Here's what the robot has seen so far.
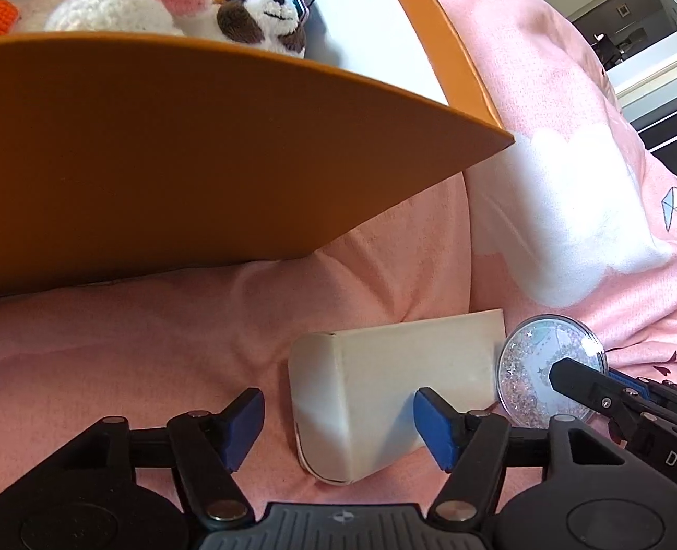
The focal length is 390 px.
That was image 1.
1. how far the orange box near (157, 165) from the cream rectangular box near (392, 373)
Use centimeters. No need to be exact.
Around 11 cm.
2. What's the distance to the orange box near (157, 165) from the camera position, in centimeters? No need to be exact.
7 cm from the camera.
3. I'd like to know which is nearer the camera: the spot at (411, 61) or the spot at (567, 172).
The spot at (411, 61), I think.
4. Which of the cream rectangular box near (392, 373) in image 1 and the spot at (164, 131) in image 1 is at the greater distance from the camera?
The cream rectangular box near (392, 373) in image 1 sits farther back.
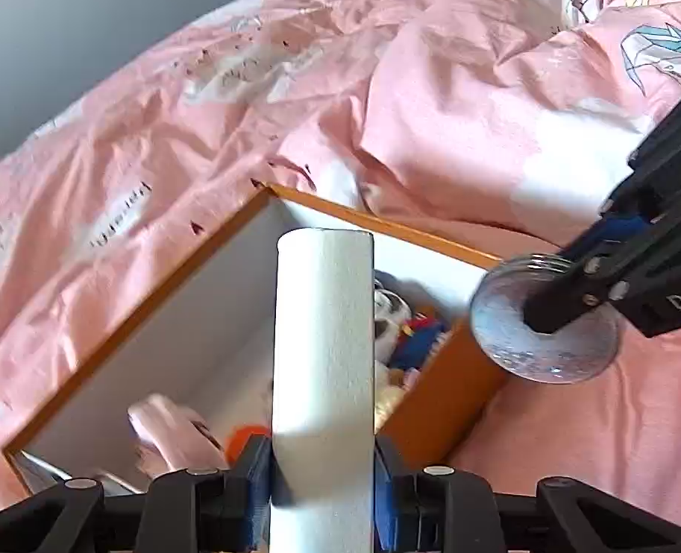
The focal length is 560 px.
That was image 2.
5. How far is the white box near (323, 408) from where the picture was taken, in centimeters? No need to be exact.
It's roughly 14 cm from the lens.
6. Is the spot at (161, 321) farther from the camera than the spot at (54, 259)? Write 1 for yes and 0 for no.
0
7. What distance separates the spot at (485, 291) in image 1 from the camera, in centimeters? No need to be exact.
About 24 cm.
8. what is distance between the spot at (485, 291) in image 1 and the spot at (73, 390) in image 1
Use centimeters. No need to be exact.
roughly 23 cm
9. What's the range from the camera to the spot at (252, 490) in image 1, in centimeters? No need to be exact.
Its depth is about 13 cm.
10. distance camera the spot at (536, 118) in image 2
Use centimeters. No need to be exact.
I'd say 40 cm.
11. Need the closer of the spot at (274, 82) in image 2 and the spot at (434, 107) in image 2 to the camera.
It's the spot at (434, 107) in image 2.
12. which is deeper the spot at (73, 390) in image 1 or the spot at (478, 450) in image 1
the spot at (73, 390) in image 1
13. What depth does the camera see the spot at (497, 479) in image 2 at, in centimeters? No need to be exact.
I'd say 33 cm.
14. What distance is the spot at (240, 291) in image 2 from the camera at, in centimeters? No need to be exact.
It's roughly 46 cm from the lens.
